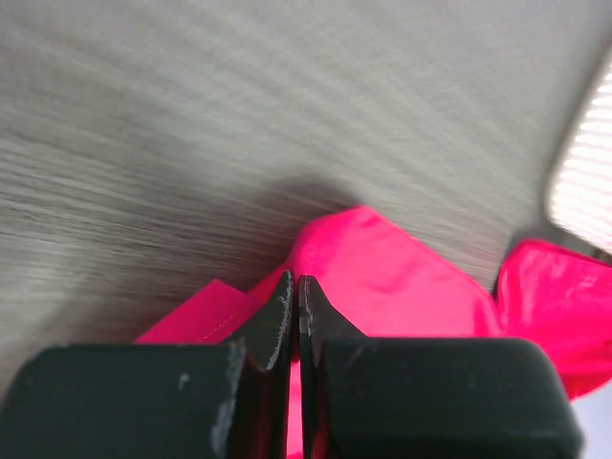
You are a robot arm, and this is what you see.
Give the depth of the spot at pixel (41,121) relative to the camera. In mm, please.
116
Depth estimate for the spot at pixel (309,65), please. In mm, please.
165
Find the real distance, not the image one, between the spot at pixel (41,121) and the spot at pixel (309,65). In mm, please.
105
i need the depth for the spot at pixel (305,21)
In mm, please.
156
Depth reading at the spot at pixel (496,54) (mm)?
242
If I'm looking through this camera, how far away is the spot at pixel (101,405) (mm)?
30
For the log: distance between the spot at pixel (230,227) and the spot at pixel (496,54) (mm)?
207
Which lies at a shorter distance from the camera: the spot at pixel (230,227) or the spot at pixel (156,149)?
spot at pixel (156,149)
